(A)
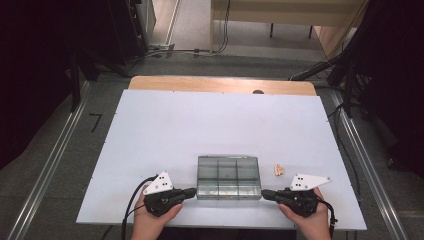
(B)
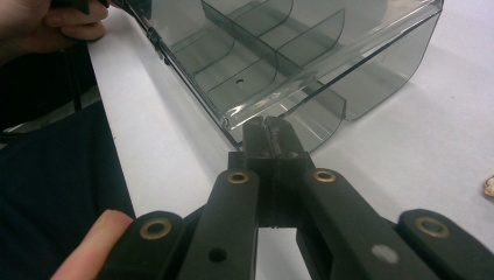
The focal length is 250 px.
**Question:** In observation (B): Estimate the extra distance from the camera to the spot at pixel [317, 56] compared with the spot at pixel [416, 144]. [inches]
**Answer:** 2.1 inches

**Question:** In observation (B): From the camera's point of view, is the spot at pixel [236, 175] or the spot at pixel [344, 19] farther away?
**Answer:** The spot at pixel [344, 19]

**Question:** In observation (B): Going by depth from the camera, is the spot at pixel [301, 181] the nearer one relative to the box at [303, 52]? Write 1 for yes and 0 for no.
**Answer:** 1

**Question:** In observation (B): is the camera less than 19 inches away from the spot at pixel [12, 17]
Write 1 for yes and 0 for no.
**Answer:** 1

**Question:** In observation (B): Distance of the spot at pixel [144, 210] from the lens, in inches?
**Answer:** 5.7 inches

